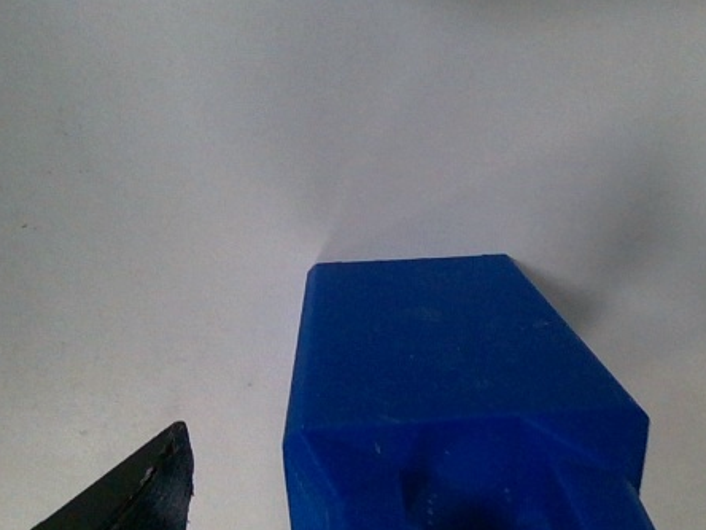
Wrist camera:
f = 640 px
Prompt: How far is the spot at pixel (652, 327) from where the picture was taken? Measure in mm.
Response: Around 144 mm.

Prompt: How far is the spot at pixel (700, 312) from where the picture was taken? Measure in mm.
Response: Around 143 mm.

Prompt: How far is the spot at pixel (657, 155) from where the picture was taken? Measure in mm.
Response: Around 133 mm.

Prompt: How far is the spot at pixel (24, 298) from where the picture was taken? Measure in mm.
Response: Around 135 mm.

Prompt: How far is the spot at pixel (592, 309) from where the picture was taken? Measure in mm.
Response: Around 142 mm.

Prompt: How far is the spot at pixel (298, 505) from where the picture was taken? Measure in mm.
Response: Around 75 mm.

